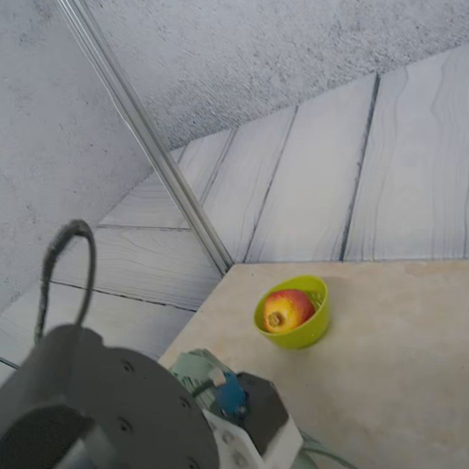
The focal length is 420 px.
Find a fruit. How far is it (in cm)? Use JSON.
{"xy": [288, 305], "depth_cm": 51.7}
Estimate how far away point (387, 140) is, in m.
0.528
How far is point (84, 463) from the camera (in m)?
0.113
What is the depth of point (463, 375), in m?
0.414
